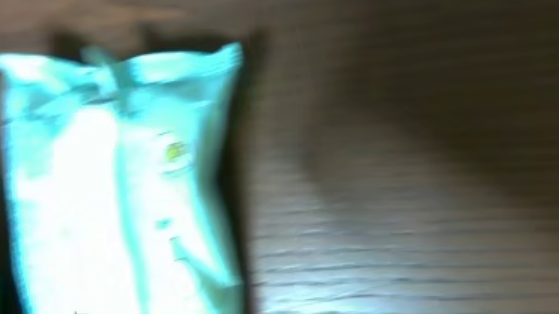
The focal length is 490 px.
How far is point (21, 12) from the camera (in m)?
0.18
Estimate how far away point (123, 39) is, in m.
0.17
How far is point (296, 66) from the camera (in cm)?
15.9
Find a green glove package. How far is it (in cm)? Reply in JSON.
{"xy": [113, 125], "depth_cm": 14.1}
